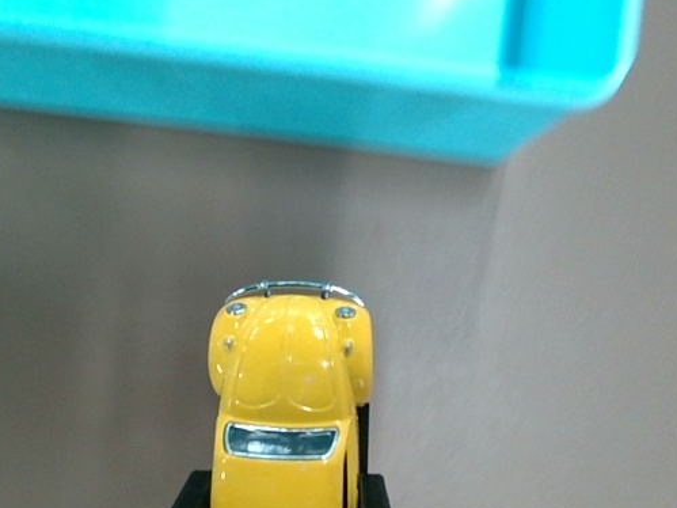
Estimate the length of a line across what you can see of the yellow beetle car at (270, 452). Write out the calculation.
Physical size ≈ 4.0 cm
Opposite edges: (214, 452), (358, 452)
Size in the image = 358 - 214 = 144 px
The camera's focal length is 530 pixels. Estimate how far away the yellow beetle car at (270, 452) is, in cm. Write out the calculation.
Depth = focal length * physical size / size in the image = 530 * 4.0 / 144 = 14.7 cm
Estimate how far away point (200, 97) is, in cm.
22.1
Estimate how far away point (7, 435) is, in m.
0.28
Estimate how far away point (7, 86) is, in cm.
24.2
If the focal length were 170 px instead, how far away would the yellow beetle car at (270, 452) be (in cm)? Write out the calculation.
Depth = focal length * physical size / size in the image = 170 * 4.0 / 144 = 4.7 cm
